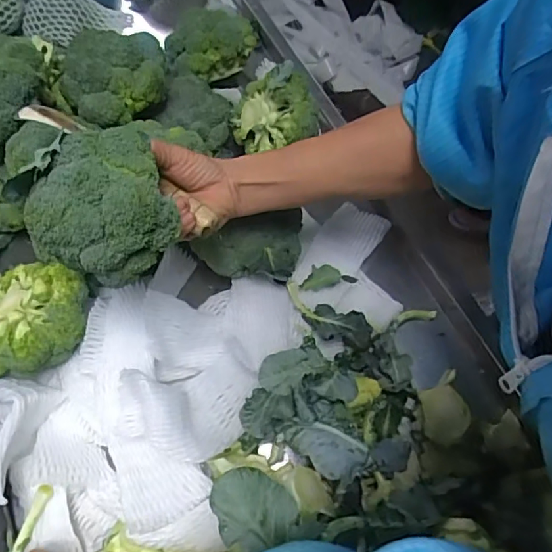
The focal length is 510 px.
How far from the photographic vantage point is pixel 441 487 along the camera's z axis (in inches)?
17.51

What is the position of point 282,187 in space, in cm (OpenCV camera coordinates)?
(0.6, -8.1, 46.0)

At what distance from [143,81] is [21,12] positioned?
1.077 ft

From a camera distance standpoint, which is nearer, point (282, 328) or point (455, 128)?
point (455, 128)

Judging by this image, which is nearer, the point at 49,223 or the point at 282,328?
the point at 49,223

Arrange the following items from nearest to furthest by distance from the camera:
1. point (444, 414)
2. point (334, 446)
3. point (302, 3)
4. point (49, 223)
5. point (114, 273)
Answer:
1. point (49, 223)
2. point (114, 273)
3. point (334, 446)
4. point (444, 414)
5. point (302, 3)

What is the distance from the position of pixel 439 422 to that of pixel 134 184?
35.3 centimetres

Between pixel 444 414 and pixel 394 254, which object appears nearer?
pixel 444 414

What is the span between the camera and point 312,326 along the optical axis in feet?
1.821

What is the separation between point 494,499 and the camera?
462 mm

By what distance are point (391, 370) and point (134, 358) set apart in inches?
10.41

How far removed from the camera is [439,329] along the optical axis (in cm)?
57.6

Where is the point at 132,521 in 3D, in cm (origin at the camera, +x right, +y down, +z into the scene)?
(-11.8, 20.0, 41.8)

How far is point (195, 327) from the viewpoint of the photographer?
527mm

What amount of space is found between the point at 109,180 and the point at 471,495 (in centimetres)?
41.0

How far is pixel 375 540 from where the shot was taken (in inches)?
17.18

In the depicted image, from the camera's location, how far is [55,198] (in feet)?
1.099

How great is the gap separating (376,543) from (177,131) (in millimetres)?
465

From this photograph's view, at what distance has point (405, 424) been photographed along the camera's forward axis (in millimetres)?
527

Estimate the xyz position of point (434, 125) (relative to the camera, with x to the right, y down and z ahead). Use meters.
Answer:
(0.123, -0.118, 0.397)

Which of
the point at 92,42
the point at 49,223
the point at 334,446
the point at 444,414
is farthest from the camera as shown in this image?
the point at 92,42

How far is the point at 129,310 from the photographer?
0.506 metres

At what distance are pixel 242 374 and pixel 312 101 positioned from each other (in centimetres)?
35.0
